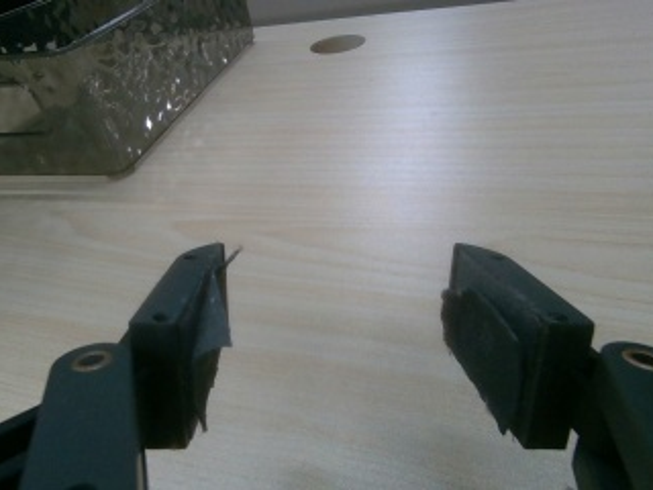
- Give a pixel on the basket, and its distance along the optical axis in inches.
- <68, 92>, 10 inches
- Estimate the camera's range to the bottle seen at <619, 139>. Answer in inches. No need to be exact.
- Not in frame
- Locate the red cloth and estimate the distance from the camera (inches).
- No red cloth visible
